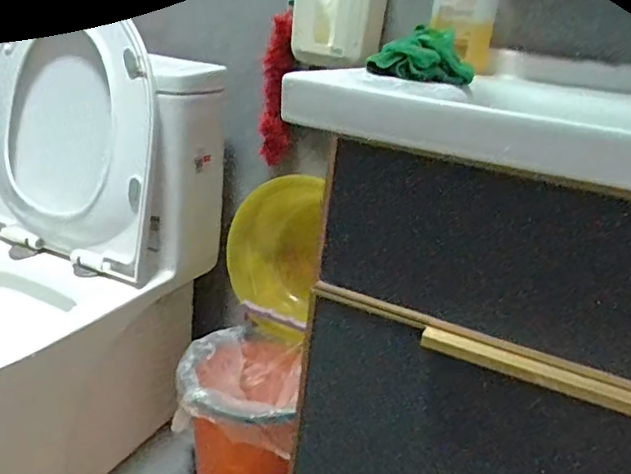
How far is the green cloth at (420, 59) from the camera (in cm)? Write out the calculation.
Opposite edges: (366, 60), (474, 75)
Physical size: about 12.4 cm
Size in pixels = sqrt((474 - 366)^2 + (75 - 60)^2) = 109 px
Focal length: about 570 px
Distance from the camera = focal length * physical size / size in pixels = 570 * 12.4 / 109 = 64.8 cm
